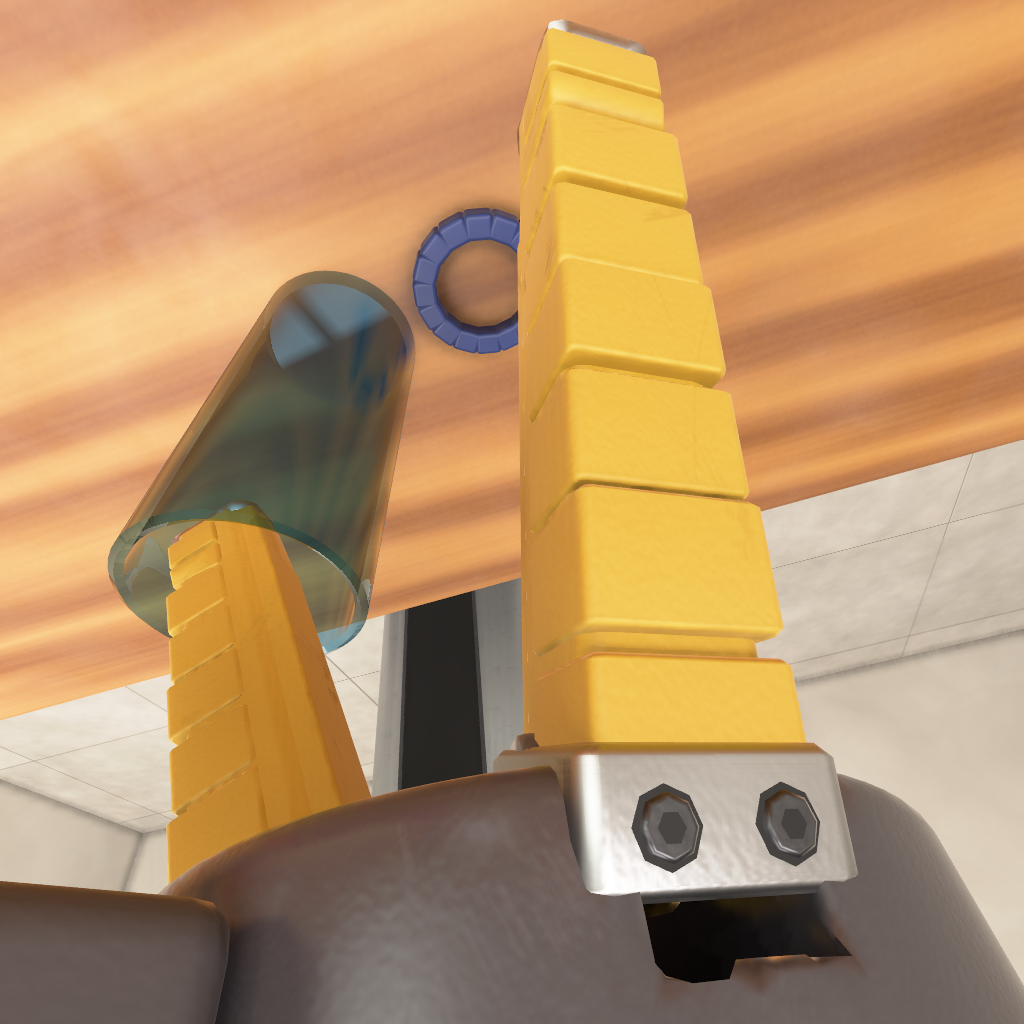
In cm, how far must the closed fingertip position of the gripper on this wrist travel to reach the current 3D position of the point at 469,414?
10.2

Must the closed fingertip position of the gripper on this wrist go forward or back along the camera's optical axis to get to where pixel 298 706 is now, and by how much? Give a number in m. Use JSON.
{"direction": "back", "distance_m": 0.046}

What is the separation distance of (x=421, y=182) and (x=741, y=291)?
12.0 cm

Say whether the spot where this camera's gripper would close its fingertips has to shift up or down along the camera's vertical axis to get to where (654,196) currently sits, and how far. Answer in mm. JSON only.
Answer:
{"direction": "up", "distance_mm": 20}

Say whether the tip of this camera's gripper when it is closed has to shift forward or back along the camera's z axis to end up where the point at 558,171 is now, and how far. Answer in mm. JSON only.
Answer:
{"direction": "back", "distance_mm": 75}

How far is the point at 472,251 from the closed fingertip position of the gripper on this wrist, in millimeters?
88

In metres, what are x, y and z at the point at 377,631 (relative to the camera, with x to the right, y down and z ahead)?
(-0.389, 0.346, 1.655)

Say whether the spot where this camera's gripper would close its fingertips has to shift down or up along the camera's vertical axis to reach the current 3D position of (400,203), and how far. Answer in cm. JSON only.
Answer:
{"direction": "up", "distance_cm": 8.0}

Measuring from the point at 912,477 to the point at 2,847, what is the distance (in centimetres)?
309.7

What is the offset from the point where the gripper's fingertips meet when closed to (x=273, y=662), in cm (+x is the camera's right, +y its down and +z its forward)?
(-3.6, 4.4, -3.8)

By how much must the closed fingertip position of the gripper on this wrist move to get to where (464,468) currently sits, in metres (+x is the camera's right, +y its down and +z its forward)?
(-0.015, -0.002, 0.118)

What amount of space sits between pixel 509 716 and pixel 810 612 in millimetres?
1374

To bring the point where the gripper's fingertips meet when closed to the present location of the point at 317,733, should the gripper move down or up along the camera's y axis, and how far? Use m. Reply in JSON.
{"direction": "down", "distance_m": 0.052}

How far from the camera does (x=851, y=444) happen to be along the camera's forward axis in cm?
27.2

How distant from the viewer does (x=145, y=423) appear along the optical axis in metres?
0.23

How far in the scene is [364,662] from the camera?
1.76 meters

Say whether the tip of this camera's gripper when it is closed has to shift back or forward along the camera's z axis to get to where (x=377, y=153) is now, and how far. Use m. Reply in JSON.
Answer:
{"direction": "forward", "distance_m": 0.031}

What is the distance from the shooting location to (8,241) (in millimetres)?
177

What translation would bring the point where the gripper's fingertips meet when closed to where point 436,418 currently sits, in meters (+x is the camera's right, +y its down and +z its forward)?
(-0.025, -0.021, 0.098)

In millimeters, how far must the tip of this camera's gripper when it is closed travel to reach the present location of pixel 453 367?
93
